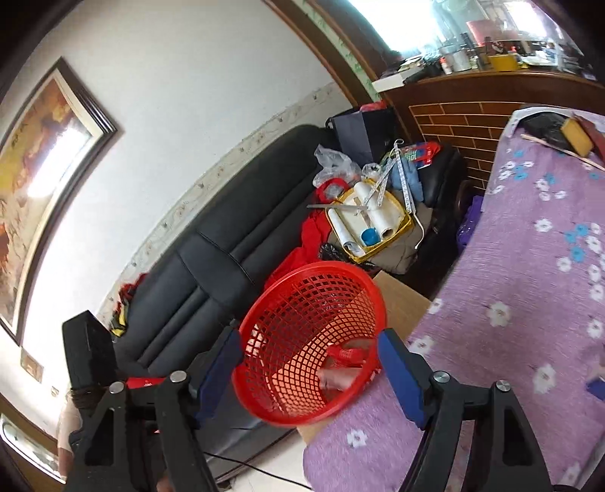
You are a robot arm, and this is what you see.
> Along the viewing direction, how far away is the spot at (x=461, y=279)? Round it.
Its depth is about 20 cm.
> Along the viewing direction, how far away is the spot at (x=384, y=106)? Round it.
Its depth is about 87 cm.
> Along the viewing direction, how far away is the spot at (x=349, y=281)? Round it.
Its depth is about 28 cm.
